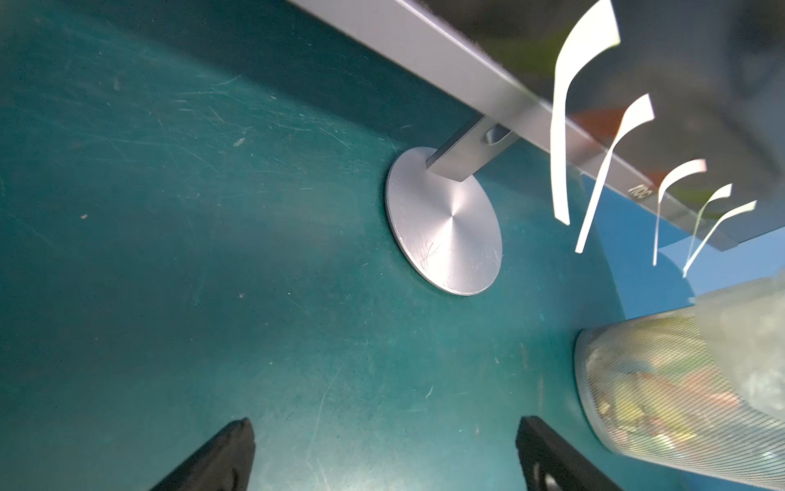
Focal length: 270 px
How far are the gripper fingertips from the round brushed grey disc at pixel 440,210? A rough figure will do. Close to 28 cm.
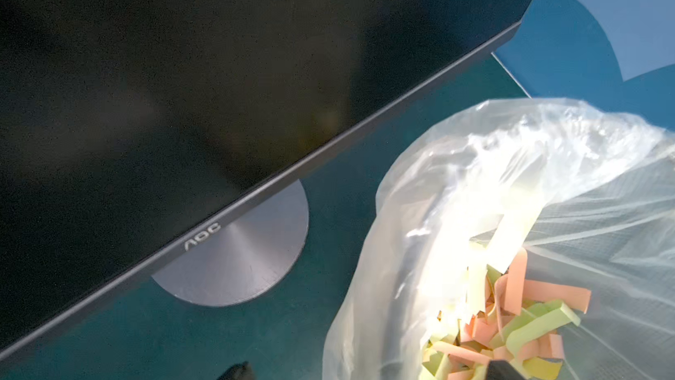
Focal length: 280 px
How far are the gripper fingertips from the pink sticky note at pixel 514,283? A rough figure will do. Close to 23 cm.
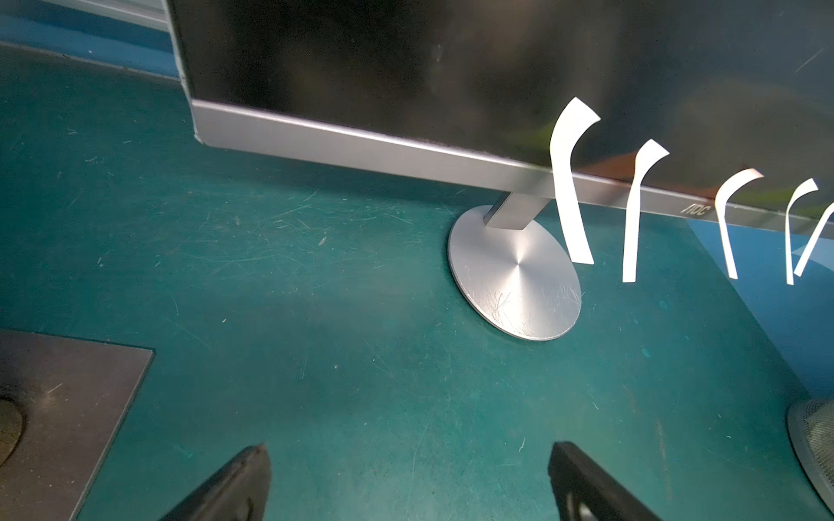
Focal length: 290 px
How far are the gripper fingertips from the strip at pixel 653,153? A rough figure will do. Close to 19 cm.
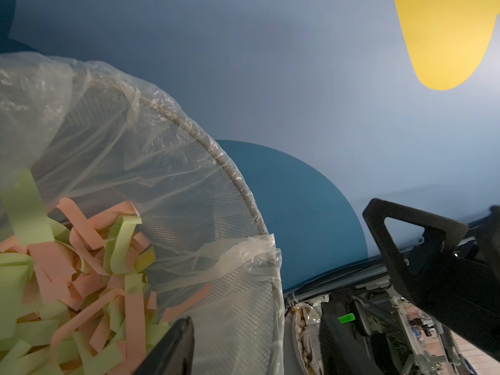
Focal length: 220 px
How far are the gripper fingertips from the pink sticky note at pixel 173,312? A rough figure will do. Close to 22 cm.
